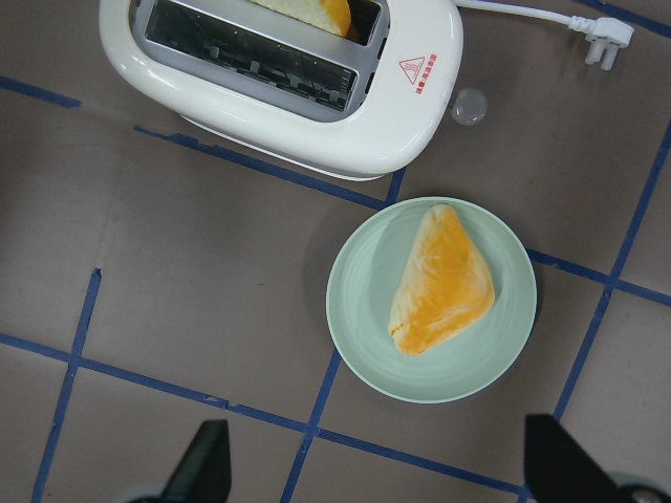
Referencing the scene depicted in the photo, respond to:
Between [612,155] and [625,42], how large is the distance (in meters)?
0.101

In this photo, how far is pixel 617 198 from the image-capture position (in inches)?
18.47

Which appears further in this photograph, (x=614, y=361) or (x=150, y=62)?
(x=614, y=361)

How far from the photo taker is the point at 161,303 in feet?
1.542

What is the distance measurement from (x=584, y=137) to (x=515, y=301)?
0.555ft

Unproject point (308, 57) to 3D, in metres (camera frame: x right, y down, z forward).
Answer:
(-0.021, -0.121, 0.306)

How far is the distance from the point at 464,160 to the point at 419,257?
0.106m

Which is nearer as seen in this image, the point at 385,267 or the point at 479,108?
the point at 479,108

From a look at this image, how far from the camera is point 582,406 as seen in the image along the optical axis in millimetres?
495

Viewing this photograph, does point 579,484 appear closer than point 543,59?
Yes

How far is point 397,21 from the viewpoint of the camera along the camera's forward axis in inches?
11.61

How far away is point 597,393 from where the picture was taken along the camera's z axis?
0.494 meters

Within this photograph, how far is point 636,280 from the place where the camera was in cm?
48.0

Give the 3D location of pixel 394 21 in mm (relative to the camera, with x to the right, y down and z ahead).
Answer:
(32, -138, 295)

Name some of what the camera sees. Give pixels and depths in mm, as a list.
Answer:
- small round lever knob [470,105]: 322 mm

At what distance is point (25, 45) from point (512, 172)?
0.464m

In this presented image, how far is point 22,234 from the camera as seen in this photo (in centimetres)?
45.8

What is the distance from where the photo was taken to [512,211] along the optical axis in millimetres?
468
